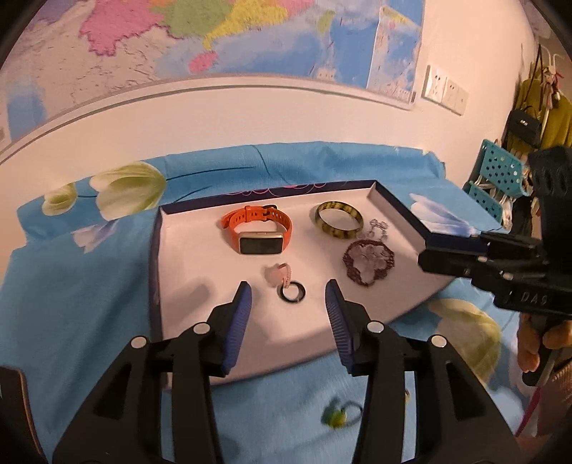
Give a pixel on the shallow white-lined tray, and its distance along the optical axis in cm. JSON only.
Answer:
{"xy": [200, 271], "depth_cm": 19.2}

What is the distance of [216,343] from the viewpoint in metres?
0.073

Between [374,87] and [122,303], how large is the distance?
48.6 cm

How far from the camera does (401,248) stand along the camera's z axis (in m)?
0.248

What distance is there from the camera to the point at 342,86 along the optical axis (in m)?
0.304

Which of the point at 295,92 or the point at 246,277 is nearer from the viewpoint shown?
the point at 246,277

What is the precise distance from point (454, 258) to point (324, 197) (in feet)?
0.637

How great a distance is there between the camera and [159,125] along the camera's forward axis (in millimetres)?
240

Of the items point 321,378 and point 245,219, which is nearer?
point 321,378

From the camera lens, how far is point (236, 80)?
0.244 meters

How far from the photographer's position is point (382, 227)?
0.892 feet

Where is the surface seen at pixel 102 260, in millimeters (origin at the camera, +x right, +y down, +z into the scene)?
(-203, 33, 175)

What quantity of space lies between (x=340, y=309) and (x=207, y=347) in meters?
0.058

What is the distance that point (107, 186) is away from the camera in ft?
0.765

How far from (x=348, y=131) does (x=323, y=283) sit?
0.300 m

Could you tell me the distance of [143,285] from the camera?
167 millimetres

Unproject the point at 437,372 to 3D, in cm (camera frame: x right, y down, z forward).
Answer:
(4.9, 4.6, 4.8)
